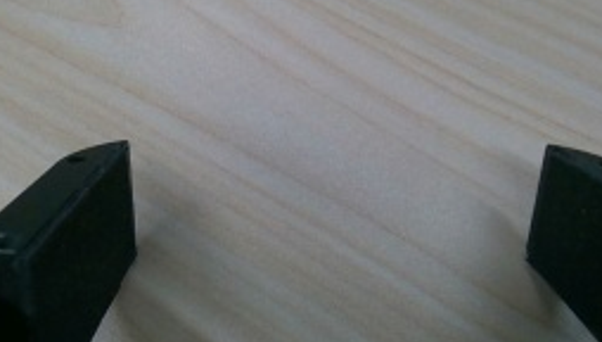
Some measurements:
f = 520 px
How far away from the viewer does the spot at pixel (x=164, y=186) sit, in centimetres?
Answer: about 10.8 cm
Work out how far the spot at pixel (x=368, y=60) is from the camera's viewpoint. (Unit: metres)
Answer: about 0.124 m
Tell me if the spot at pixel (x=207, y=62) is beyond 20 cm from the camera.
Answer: no
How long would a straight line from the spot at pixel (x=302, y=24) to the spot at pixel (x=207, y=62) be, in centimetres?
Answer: about 2.6 cm
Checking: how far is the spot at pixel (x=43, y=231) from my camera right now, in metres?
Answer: about 0.062 m
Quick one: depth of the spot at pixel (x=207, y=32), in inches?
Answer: about 5.0 in
